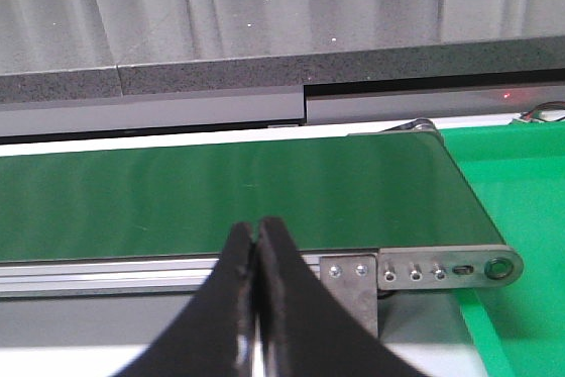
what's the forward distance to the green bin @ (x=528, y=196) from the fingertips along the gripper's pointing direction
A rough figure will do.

28 centimeters.

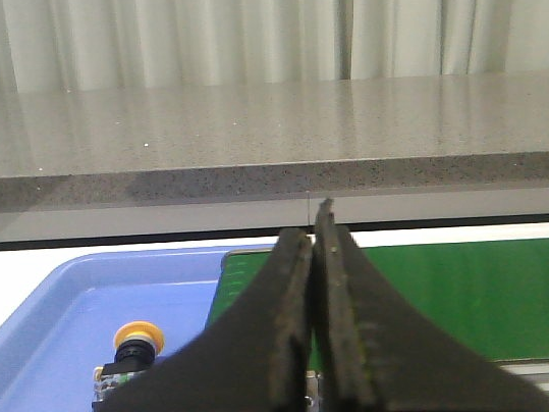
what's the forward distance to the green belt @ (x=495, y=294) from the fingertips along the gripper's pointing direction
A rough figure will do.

21 centimeters.

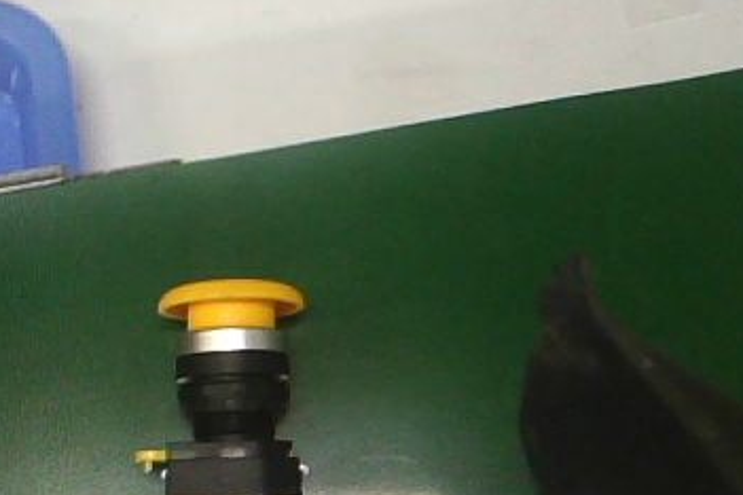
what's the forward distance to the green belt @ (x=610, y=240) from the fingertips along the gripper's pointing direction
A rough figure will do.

16 centimeters.

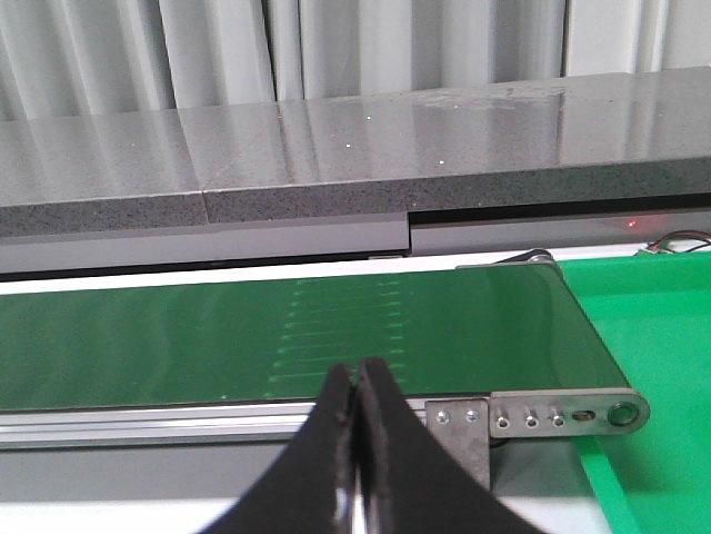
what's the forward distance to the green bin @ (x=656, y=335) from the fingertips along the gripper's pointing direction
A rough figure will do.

28 centimeters.

